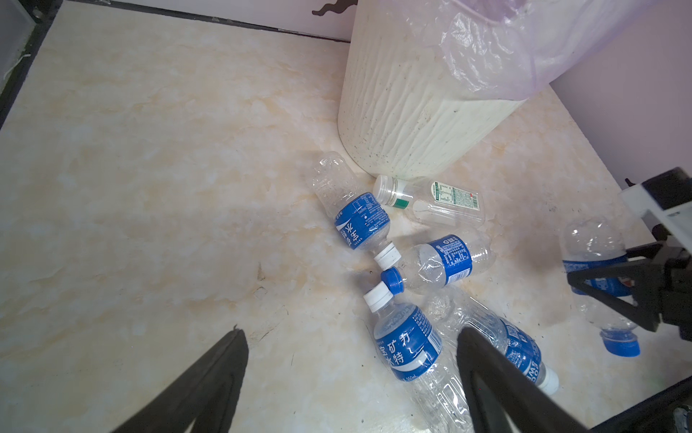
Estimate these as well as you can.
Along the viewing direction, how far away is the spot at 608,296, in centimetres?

The spot at 608,296 sits about 27.8 centimetres away.

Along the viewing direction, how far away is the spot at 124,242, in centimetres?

The spot at 124,242 sits about 27.2 centimetres away.

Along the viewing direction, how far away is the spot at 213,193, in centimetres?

The spot at 213,193 sits about 32.1 centimetres away.

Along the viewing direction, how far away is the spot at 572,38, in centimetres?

The spot at 572,38 sits about 18.3 centimetres away.

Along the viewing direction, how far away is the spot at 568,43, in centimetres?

The spot at 568,43 sits about 18.7 centimetres away.

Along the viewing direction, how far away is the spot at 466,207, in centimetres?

The spot at 466,207 sits about 34.8 centimetres away.

